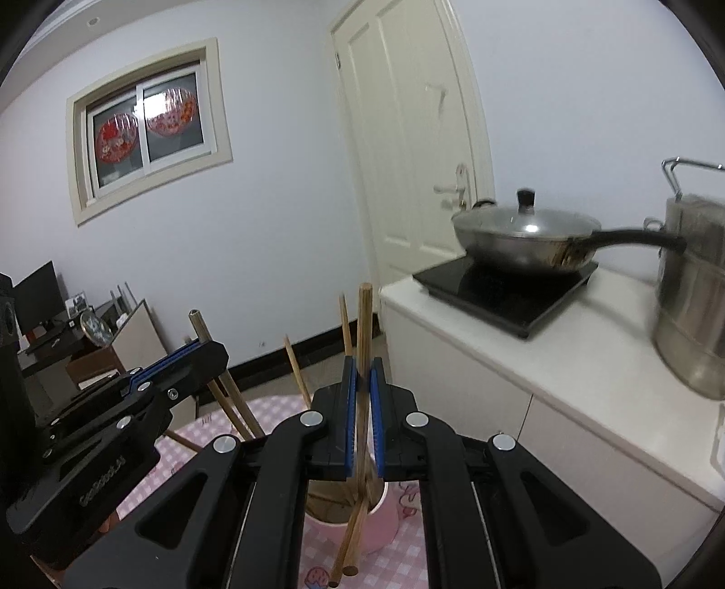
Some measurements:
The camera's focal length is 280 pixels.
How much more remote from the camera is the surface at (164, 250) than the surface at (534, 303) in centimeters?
85.0

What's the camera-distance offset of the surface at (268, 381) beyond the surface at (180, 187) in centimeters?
42.7

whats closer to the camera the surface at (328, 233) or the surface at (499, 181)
surface at (499, 181)

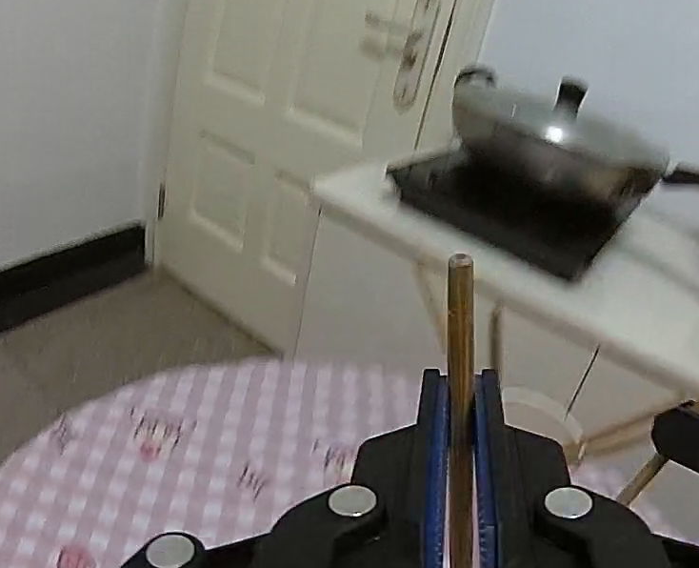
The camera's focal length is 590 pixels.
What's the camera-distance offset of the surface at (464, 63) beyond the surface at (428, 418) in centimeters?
94.4

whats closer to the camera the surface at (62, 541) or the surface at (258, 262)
surface at (62, 541)

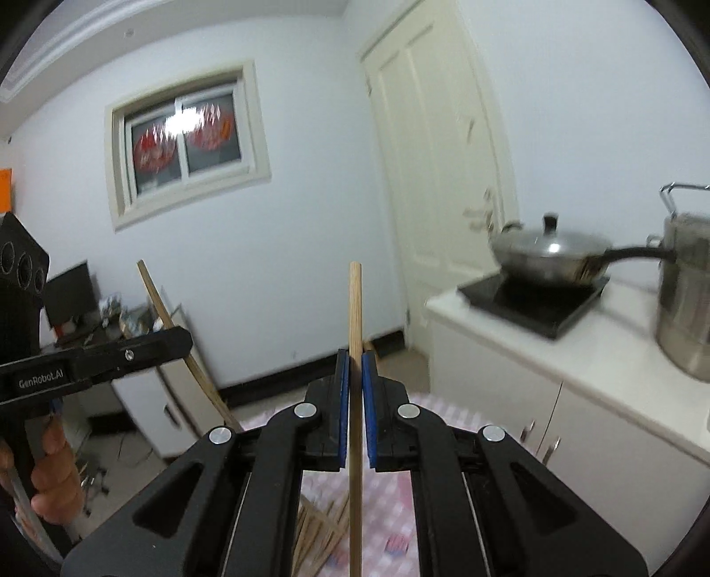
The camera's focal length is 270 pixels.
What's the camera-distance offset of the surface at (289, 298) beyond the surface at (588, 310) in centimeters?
117.6

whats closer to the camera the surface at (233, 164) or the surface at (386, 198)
surface at (233, 164)

